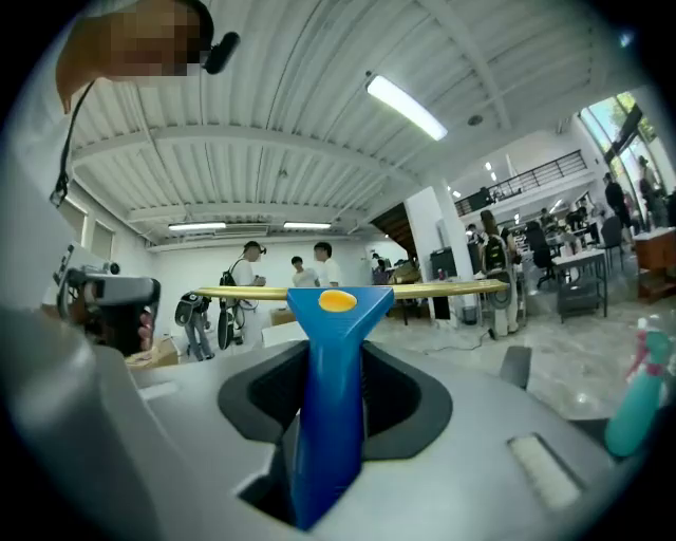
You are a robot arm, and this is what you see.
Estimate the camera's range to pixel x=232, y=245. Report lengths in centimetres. 402.0 cm
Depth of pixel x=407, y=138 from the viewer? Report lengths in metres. 1.874 m
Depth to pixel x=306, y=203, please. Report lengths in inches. 134.7 in
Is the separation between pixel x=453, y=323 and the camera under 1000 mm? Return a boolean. false
